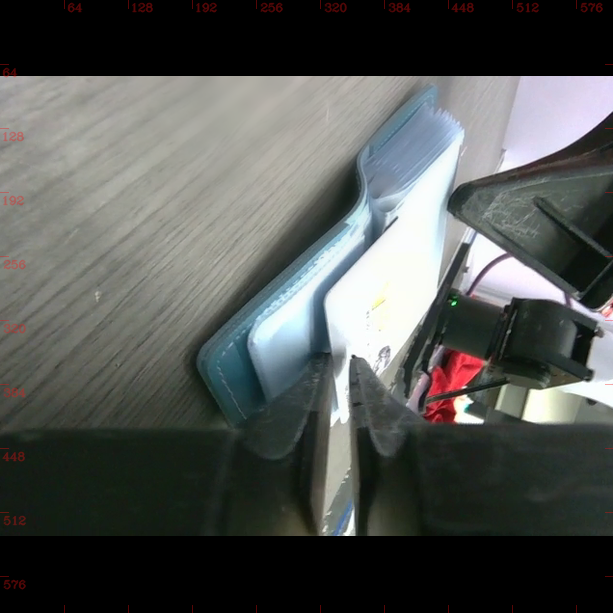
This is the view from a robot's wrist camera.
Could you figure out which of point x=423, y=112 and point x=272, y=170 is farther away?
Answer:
point x=423, y=112
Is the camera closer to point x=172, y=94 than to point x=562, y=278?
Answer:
yes
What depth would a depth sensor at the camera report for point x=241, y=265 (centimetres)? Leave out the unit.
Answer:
10.5
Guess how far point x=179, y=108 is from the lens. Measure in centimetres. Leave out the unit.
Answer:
7.3
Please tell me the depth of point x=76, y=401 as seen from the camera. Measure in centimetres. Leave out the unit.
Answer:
7.5
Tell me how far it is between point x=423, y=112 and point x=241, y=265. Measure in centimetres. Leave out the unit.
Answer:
11.2
